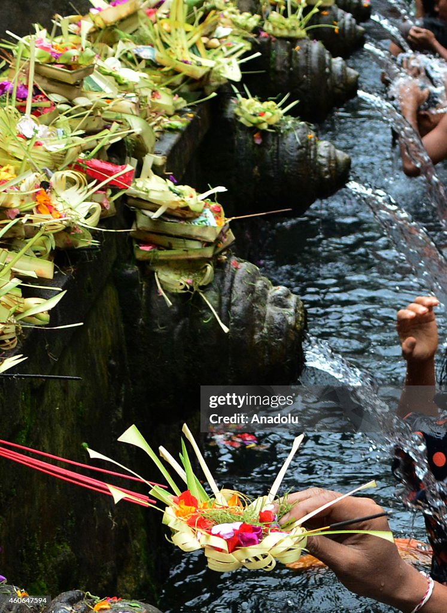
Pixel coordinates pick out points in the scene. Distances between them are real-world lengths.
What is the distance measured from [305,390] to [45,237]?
181cm

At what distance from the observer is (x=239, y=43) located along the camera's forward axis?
5.30 m

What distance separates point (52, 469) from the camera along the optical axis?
79.3 inches

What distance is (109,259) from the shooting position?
3.20 m

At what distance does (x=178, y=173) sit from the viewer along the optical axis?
4.23 m

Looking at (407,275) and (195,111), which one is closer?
(195,111)

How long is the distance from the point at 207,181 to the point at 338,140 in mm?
2228

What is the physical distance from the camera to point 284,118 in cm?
555

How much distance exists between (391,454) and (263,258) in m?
2.29

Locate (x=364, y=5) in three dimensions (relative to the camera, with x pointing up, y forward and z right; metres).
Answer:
(3.82, 10.34, 1.78)

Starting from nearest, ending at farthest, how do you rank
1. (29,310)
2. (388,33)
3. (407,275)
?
(29,310) < (407,275) < (388,33)

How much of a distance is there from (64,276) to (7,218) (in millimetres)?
264

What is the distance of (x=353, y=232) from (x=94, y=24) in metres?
2.56

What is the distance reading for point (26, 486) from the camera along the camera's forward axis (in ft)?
7.84

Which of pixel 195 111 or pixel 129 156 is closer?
pixel 129 156

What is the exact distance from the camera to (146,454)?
3607 mm

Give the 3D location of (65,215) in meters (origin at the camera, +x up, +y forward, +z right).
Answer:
(0.31, 2.80, -0.54)

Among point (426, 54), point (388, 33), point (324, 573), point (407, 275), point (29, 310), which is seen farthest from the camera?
point (388, 33)

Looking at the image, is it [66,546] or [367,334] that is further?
[367,334]

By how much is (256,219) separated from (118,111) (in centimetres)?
242

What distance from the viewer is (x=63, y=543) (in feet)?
8.54

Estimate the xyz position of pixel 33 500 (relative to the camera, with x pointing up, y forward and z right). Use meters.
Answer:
(-0.58, 2.43, -0.57)

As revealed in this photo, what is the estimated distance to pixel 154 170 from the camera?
3.75m
